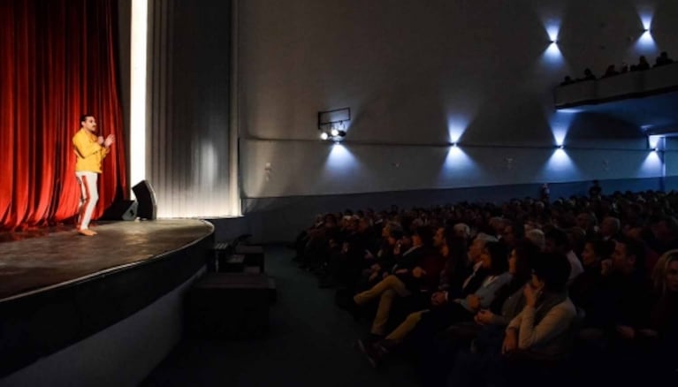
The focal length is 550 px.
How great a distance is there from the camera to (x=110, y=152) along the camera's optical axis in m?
7.88

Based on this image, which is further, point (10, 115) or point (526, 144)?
point (526, 144)

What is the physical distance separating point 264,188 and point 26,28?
528 centimetres

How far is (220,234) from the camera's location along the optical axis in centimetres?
922

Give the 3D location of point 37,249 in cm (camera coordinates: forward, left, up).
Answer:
(437, 241, -45)

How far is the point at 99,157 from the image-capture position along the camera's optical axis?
5.61 m

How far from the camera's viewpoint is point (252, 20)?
34.5ft

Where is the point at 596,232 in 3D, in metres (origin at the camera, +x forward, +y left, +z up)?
(4.83, -2.27, -0.35)

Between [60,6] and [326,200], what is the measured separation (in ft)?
20.3

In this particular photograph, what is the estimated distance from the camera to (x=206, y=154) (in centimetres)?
914

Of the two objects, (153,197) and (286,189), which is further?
(286,189)

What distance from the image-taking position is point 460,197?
1327 centimetres

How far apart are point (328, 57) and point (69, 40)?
5444 millimetres

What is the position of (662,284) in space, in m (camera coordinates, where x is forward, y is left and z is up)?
(2.77, -1.64, -0.46)

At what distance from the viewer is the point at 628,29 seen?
1580 cm

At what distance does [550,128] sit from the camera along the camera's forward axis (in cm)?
1466

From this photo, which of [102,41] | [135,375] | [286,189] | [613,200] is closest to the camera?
[135,375]

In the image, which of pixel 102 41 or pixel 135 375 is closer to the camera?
pixel 135 375

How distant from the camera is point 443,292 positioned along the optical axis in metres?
3.65

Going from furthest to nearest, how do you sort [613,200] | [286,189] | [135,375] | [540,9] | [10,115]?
1. [540,9]
2. [286,189]
3. [613,200]
4. [10,115]
5. [135,375]

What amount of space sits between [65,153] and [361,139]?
249 inches

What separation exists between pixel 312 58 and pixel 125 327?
28.5ft

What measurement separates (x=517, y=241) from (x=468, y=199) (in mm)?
10269
